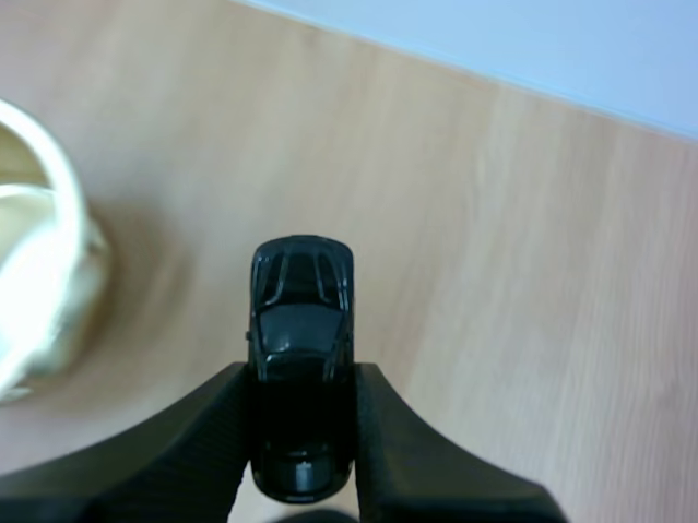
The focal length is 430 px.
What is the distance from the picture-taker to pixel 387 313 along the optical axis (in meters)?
0.242

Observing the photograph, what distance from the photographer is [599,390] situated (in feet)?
0.763

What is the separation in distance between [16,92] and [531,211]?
33.7 centimetres

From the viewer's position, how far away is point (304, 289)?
0.345ft

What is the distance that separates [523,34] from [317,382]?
255mm

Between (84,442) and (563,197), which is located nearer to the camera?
(84,442)

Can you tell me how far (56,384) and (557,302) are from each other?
287 mm

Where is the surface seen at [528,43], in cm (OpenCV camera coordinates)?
(11.0, -13.4, 25.8)

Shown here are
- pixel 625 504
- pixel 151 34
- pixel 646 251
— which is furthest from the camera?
pixel 151 34

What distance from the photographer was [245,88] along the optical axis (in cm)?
27.7

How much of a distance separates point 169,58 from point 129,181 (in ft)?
0.297

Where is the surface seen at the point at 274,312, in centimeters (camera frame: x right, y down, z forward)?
(-1.8, 1.3, 10.5)

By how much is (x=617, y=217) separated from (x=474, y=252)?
0.093 m

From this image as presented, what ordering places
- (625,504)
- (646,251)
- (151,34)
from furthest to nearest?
(151,34) > (646,251) > (625,504)

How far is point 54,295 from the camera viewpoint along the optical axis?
0.170 metres

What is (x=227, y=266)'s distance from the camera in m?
0.249

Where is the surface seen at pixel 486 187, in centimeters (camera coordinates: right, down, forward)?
(8.5, -4.6, 26.0)

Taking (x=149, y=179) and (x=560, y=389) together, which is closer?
(x=560, y=389)

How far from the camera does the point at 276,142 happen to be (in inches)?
10.55

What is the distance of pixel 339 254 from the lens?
10.7 cm

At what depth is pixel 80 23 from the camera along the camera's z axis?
28.8cm

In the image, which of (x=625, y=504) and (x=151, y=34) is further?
(x=151, y=34)

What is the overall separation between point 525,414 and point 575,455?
0.109 feet
